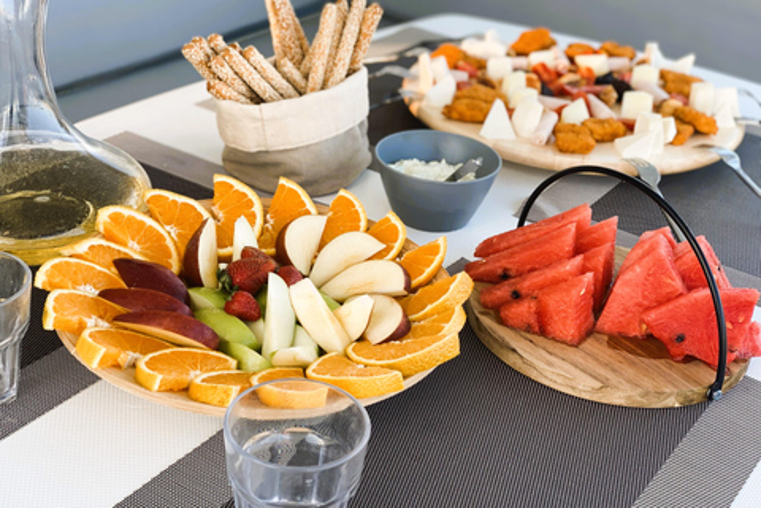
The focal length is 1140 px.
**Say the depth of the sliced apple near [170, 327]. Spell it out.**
Eighty-two centimetres

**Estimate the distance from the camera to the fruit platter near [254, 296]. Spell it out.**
Ninety-one centimetres

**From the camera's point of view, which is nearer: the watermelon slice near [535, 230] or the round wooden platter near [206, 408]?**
The round wooden platter

